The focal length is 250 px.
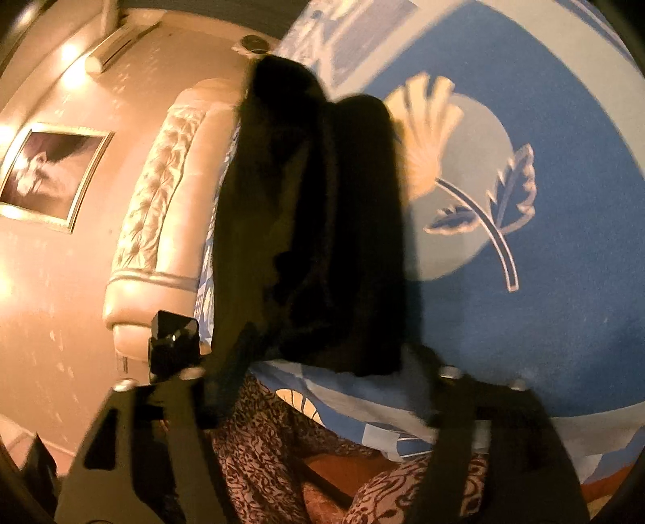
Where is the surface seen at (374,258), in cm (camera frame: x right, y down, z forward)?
(2.5, -0.2, 12.2)

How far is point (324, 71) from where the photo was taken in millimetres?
285

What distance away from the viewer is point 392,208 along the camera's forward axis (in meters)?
0.128

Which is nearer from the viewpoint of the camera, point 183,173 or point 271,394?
point 271,394

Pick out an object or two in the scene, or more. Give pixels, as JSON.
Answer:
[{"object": "blue bedspread", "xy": [564, 281]}]

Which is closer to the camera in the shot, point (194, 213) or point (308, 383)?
point (308, 383)

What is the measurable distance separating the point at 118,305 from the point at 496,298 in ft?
4.961

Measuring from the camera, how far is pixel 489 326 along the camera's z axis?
0.259 feet

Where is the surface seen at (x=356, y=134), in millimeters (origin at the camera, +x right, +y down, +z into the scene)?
(20, -76, 133)

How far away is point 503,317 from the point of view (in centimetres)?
7.4

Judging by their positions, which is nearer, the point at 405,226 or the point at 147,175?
the point at 405,226

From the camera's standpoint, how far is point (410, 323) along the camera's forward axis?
11.5 cm

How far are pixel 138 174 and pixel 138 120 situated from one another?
0.585 meters

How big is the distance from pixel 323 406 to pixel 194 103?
2028 millimetres

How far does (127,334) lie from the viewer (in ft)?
3.268

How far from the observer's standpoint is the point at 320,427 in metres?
0.394

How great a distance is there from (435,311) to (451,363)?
0.025 metres

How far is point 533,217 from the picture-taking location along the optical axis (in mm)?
69
